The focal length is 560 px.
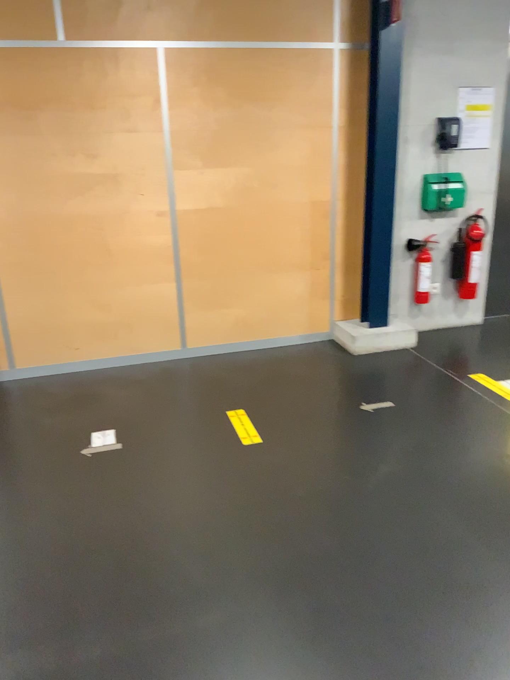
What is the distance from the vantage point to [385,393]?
3443mm

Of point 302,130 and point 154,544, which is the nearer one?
point 154,544

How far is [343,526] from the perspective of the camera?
2268 millimetres

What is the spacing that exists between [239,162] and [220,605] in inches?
110

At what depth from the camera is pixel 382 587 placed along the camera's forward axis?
1.95 metres

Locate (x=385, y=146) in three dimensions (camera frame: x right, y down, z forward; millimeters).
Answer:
(882, -1253, 3791)

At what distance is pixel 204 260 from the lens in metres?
3.94

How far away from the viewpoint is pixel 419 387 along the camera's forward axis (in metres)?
3.50

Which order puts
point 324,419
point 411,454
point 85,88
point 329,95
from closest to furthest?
point 411,454 → point 324,419 → point 85,88 → point 329,95

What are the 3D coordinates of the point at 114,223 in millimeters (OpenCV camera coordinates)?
(-918, -719, 3709)

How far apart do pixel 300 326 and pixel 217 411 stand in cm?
127

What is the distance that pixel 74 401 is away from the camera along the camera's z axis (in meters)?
3.48

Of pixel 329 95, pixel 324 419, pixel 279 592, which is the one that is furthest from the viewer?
pixel 329 95

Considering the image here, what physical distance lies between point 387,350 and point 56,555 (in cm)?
271

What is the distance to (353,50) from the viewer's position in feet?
12.4

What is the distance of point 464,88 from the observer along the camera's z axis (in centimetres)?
397

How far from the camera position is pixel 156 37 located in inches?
135

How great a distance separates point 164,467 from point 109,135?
2110mm

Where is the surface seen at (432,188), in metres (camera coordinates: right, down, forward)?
(1.29, -1.04, 4.08)

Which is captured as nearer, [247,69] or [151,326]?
[247,69]

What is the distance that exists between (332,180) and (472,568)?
275 centimetres

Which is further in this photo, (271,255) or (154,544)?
(271,255)

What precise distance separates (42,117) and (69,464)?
82.3 inches
